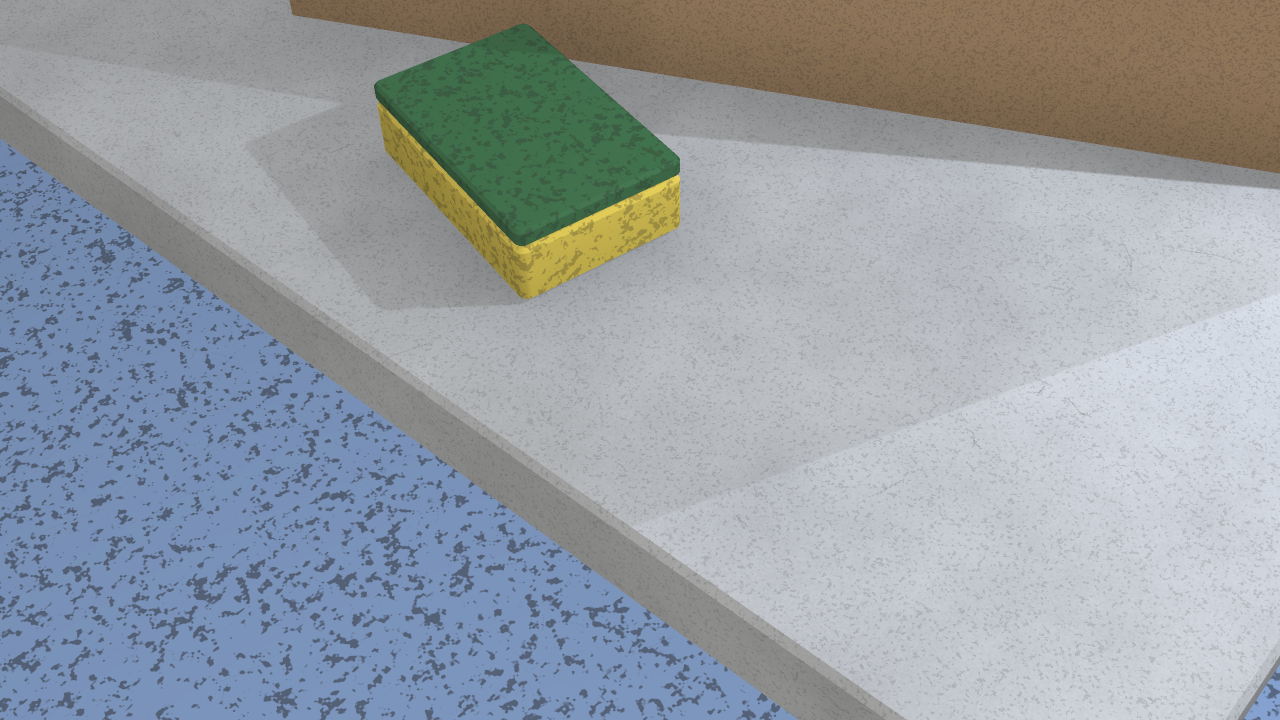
Q: Looking at this photo, what's the depth of the sponge seen at (x=529, y=158)?
Options: 19.3 centimetres | 42.3 centimetres
A: 42.3 centimetres
Q: How far would I have to move to get from the surface at (x=474, y=217) to the surface at (x=72, y=135) in a straight line?
Options: 15.0 centimetres | 32.4 centimetres | 70.1 centimetres | 151.3 centimetres
A: 15.0 centimetres
Q: the surface at (x=599, y=169) further from lens than the surface at (x=424, y=18)
Options: No | Yes
A: No
Q: Camera-to-surface at (x=72, y=135) range?
Options: 29.3 centimetres | 47.8 centimetres
A: 47.8 centimetres
Q: What's the range from the camera to the surface at (x=638, y=103)?
Options: 30.7 centimetres | 76.7 centimetres | 48.5 centimetres
A: 48.5 centimetres
Q: How far away from the viewer does the surface at (x=939, y=56) sit?
Options: 10.5 centimetres | 46.0 centimetres | 22.0 centimetres
A: 46.0 centimetres
Q: depth from camera for the surface at (x=1238, y=115)
Options: 44.5 centimetres | 69.1 centimetres | 28.7 centimetres
A: 44.5 centimetres
Q: Could you work out the distance between the surface at (x=638, y=103) and the sponge seen at (x=529, y=158)?
Options: 7.4 centimetres | 11.6 centimetres | 18.2 centimetres | 28.5 centimetres
A: 7.4 centimetres
